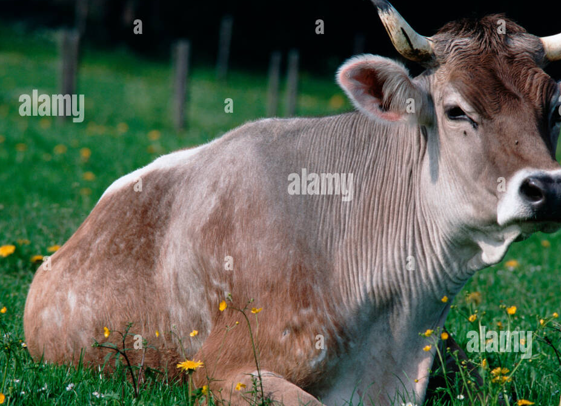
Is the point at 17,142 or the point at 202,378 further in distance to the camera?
the point at 17,142

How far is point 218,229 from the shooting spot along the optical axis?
4.19 metres

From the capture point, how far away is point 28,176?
9.41 m

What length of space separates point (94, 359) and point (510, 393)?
220 cm

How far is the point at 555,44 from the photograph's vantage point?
403 cm

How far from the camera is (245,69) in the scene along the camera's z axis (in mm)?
31392

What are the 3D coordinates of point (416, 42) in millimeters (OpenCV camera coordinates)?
(649, -765, 3874)

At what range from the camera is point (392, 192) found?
164 inches

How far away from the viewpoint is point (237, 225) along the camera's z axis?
4.12m

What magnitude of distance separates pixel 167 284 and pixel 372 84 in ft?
4.96

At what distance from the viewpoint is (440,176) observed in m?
3.93

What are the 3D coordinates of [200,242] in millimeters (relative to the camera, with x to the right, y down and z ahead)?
(-411, 205, 4238)

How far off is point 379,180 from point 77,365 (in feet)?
6.22

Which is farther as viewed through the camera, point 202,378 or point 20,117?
point 20,117

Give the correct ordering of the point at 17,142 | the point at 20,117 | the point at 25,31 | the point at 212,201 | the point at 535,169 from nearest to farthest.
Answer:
the point at 535,169
the point at 212,201
the point at 17,142
the point at 20,117
the point at 25,31

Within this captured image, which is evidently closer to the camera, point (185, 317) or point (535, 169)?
point (535, 169)

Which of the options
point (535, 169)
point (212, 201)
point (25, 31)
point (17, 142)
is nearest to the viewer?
point (535, 169)

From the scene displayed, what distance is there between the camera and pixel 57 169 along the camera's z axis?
989 cm

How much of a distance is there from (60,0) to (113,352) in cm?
3666

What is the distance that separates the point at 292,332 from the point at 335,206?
0.72 m

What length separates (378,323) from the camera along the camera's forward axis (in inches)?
158

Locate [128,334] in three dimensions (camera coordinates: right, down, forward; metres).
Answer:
(-0.81, 0.70, 4.36)

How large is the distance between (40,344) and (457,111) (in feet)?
8.70
